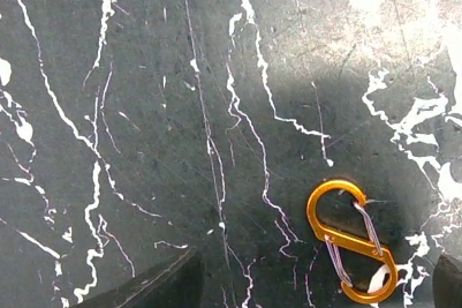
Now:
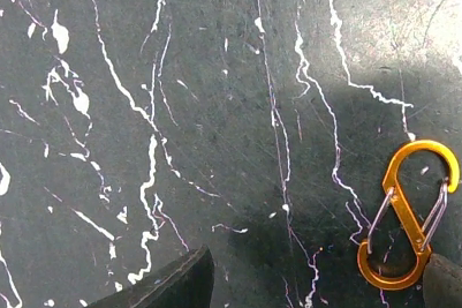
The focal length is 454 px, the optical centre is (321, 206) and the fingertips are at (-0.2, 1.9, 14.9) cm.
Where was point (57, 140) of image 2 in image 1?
[0, 165]
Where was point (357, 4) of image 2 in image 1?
[281, 49]
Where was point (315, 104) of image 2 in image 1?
[245, 134]
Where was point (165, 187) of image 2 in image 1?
[109, 208]
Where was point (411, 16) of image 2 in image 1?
[327, 61]
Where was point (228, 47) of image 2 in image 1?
[166, 84]
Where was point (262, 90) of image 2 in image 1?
[198, 122]
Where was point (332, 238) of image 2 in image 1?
[264, 250]
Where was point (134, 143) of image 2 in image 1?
[78, 169]
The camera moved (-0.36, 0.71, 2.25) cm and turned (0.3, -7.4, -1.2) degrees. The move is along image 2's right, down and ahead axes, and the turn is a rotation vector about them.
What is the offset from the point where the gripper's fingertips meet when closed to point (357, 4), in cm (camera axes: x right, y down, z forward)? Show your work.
In image 1: (281, 49)
Lens distortion: small
Corrected for the turn = (281, 49) rotated by (-0.3, 7.4, 1.2) degrees = (343, 52)
Shift in y = 52 - 4 = 48 px
Pixels from centre = 52 - 206 = -154 px
Depth = (focal length * move down - pixels from centre * move ahead) / shift = (454 * 0.71 - (-154) * 2.25) / 48 = (322.34 - (-346.5)) / 48 = 668.84 / 48 = 13.9 cm
Right of the camera = (x - centre x) * depth / focal length = (357 - 321) * 13.9 / 454 = 1.1 cm
Down from the camera = (y - centre y) * depth / focal length = (4 - 206) * 13.9 / 454 = -6.2 cm
Offset = (right, down, depth) - fingertips = (1.1, -6.2, 13.9) - (-0.2, 1.9, 14.9) = (1.3, -8.1, -1.0) cm
Between the fingers? no
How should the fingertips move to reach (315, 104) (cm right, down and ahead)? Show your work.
In image 1: (245, 134)
Lens distortion: small
Corrected for the turn = (245, 134) rotated by (-0.3, 7.4, 1.2) degrees = (306, 136)
Shift in y = 136 - 104 = 32 px
Pixels from centre = 136 - 206 = -70 px
Depth = (focal length * move down - pixels from centre * move ahead) / shift = (454 * 0.71 - (-70) * 2.25) / 32 = (322.34 - (-157.5)) / 32 = 479.84 / 32 = 15.0 cm
Right of the camera = (x - centre x) * depth / focal length = (315 - 321) * 15.0 / 454 = -0.2 cm
Down from the camera = (y - centre y) * depth / focal length = (104 - 206) * 15.0 / 454 = -3.4 cm
Offset = (right, down, depth) - fingertips = (-0.2, -3.4, 15.0) - (-0.2, 1.9, 14.9) = (0.0, -5.3, 0.1) cm
Between the fingers? no
